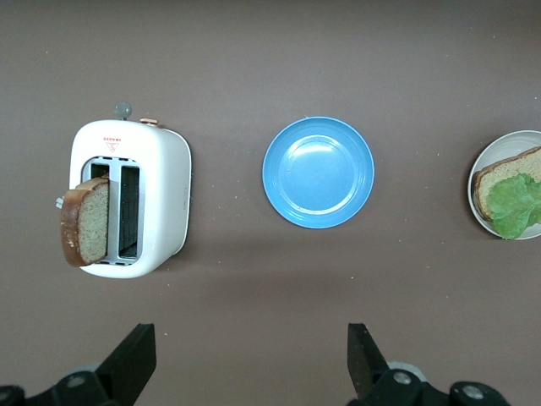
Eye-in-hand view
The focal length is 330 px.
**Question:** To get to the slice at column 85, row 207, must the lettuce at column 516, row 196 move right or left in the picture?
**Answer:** left

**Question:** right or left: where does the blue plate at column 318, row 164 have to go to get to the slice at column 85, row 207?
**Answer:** left

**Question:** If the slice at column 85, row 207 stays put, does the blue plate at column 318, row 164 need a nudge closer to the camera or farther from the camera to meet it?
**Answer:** closer

